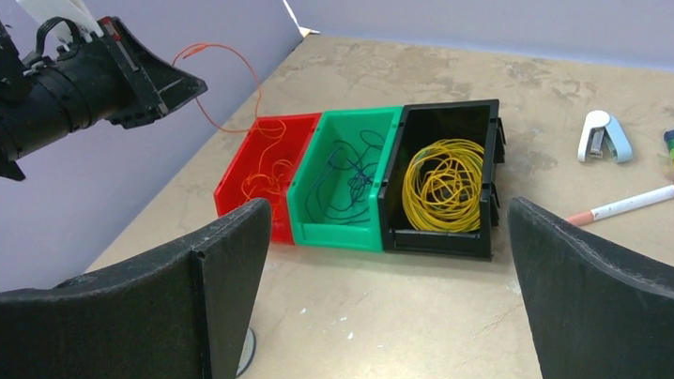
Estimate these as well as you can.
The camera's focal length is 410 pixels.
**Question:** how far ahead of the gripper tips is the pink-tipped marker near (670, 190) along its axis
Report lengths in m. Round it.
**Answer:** 0.16 m

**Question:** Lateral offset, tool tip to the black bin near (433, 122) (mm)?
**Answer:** 54 mm right

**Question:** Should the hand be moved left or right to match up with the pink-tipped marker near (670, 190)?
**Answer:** right

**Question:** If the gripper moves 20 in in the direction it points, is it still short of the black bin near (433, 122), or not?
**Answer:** no

